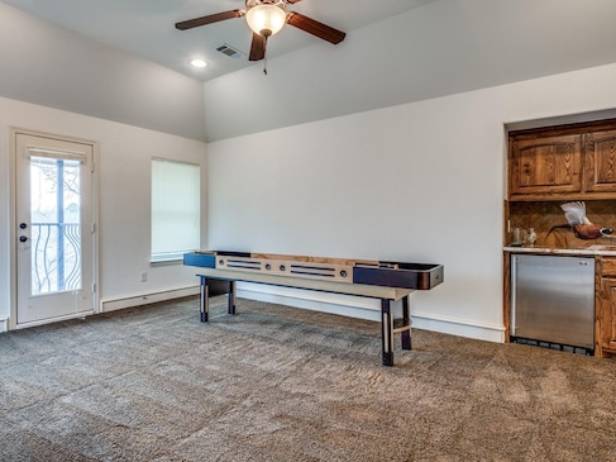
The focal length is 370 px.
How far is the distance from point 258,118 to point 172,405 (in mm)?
3922

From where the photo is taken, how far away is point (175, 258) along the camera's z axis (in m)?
5.35

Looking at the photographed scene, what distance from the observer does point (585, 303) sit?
11.5ft

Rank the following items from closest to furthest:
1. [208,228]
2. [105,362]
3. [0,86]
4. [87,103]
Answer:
[105,362], [0,86], [87,103], [208,228]

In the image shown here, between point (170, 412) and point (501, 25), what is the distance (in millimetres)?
3967

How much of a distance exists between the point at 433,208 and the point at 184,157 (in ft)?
12.0

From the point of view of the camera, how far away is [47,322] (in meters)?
3.89

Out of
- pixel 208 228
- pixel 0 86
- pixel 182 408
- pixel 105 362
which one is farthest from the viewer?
pixel 208 228

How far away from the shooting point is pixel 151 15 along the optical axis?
3232 mm

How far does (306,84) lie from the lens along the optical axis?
4.39 meters

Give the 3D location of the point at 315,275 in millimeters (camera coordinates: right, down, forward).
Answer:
(51, 394, 3290)

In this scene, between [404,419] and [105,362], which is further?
[105,362]

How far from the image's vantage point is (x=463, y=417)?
7.60ft

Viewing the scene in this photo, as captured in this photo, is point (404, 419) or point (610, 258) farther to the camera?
point (610, 258)

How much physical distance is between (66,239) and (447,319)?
14.4 feet

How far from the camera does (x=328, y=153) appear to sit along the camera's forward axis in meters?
4.77

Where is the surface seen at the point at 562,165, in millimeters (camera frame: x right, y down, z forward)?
(2465, -648, 3865)

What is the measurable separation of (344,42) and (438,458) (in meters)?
3.65

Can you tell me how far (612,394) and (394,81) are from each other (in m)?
3.22

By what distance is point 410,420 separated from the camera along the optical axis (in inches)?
88.3

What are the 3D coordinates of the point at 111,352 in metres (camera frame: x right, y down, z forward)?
(-1.77, 1.09, 3.12)

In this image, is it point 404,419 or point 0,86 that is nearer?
point 404,419

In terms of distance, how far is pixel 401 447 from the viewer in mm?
1972
